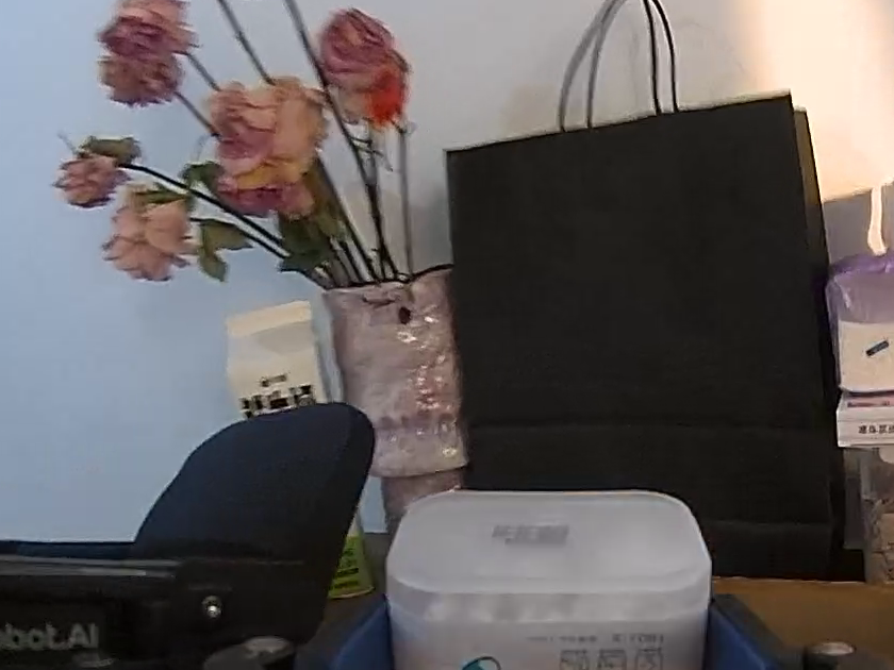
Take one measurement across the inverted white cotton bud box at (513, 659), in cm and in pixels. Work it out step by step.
Real size ≈ 4.9 cm
Endpoints: (395, 659), (702, 659)
Size in the image = 702 - 395 = 307 px
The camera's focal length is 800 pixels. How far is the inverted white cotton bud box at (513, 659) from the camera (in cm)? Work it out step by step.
Depth = focal length · real size / size in the image = 800 · 4.9 / 307 = 12.8 cm
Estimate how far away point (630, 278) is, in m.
0.495
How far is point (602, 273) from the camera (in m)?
0.503
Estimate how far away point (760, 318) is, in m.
0.457
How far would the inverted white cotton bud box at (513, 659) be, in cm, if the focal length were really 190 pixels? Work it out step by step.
Depth = focal length · real size / size in the image = 190 · 4.9 / 307 = 3.0 cm
